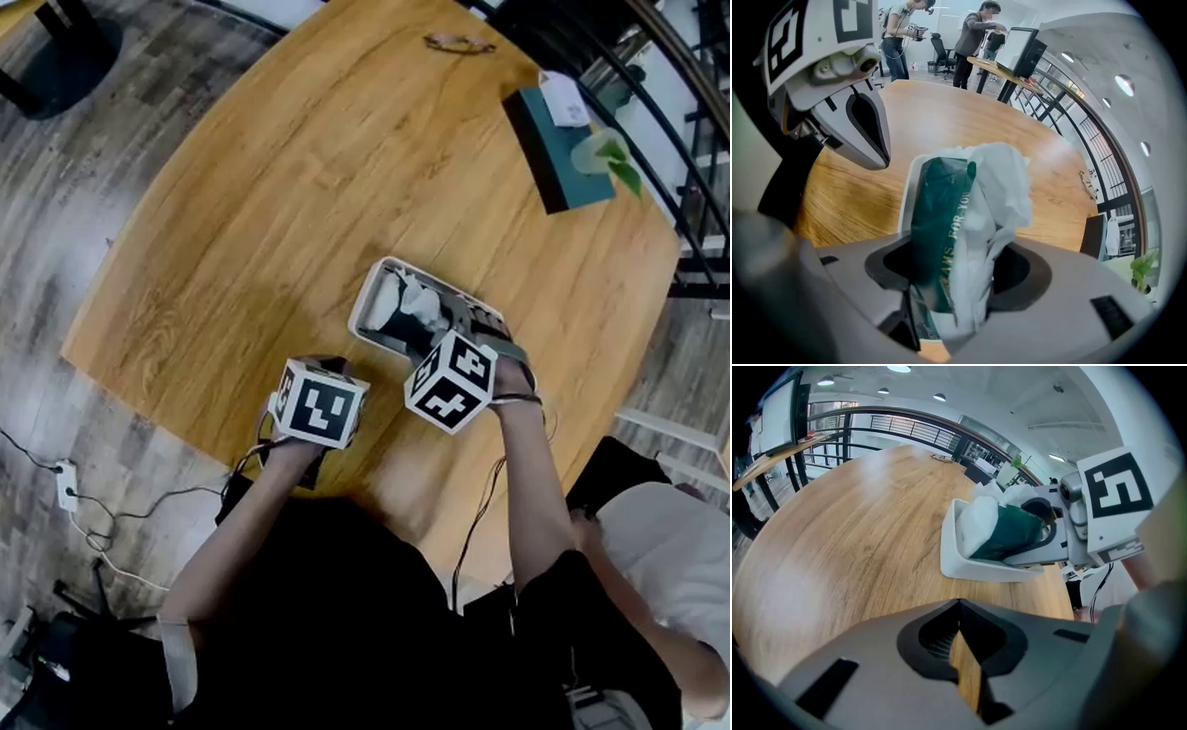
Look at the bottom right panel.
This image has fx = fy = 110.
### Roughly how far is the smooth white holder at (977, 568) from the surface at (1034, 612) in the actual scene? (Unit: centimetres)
About 21.2 cm.

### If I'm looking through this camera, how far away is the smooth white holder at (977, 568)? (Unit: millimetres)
About 133 mm.

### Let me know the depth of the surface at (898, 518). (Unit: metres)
About 0.174 m.

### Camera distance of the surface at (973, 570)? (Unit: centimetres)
About 13.8 cm.

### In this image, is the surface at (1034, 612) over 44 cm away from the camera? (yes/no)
No.

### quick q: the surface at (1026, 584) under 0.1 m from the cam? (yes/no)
No.

